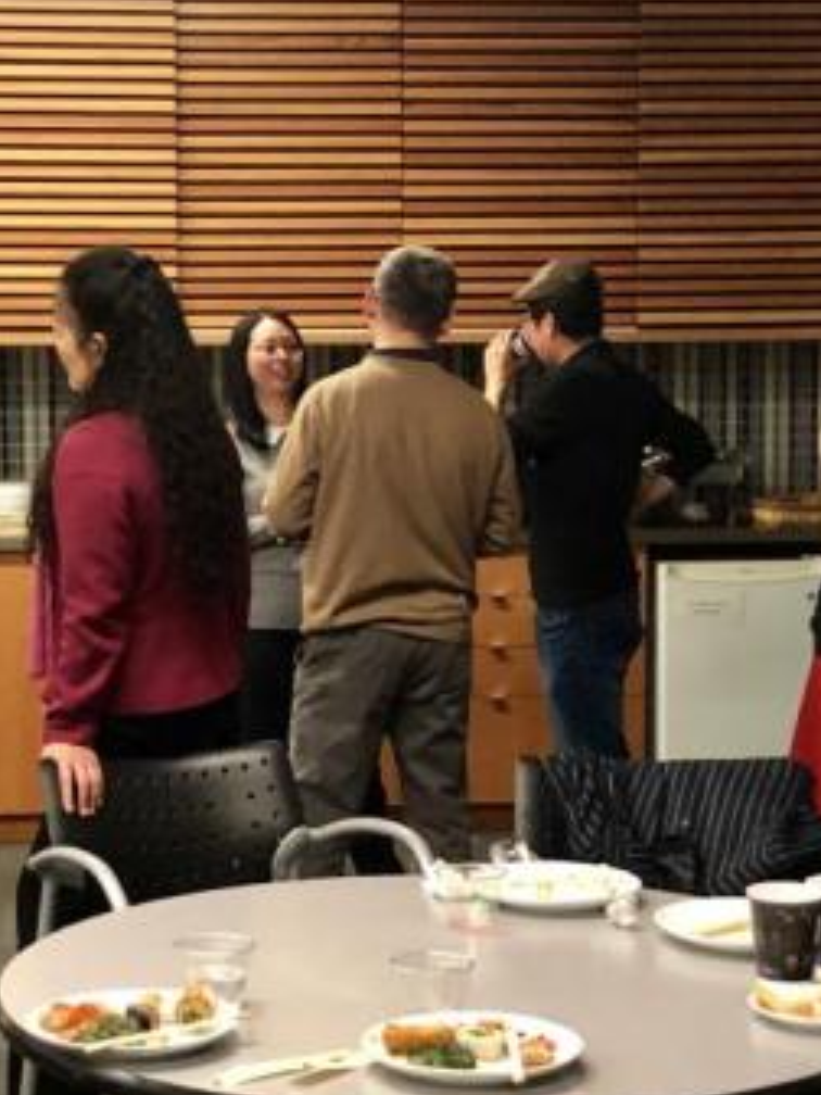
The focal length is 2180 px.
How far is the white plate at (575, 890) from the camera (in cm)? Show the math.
Edges: (490, 887), (642, 887)
Physical size ~ 19.9 cm
Size in the image = 642 - 490 = 152 px
Distance from the camera = focal length * physical size / size in the image = 2180 * 19.9 / 152 = 285.4 cm
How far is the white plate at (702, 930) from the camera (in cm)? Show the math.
Edges: (652, 922), (751, 923)
Physical size ~ 12.3 cm
Size in the image = sqrt((751 - 652)**2 + (923 - 922)**2) = 99 px
Distance from the camera = focal length * physical size / size in the image = 2180 * 12.3 / 99 = 270.8 cm
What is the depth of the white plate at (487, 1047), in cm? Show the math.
Edges: (360, 1047), (586, 1047)
Physical size ~ 22.9 cm
Size in the image = 586 - 360 = 226 px
Distance from the camera = focal length * physical size / size in the image = 2180 * 22.9 / 226 = 220.9 cm
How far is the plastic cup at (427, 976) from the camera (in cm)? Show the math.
Edges: (391, 980), (474, 980)
Physical size ~ 9.2 cm
Size in the image = 474 - 391 = 83 px
Distance from the camera = focal length * physical size / size in the image = 2180 * 9.2 / 83 = 241.6 cm
